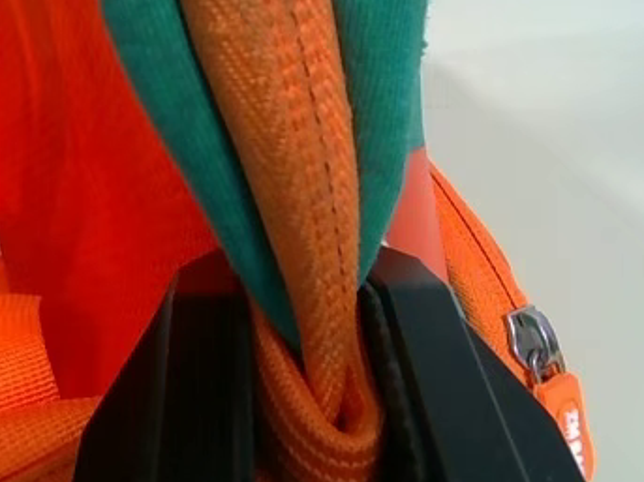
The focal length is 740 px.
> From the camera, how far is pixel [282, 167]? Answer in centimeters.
5.9
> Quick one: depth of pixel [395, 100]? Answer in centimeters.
6.4
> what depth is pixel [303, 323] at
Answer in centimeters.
6.4
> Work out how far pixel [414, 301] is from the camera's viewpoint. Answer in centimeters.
7.0
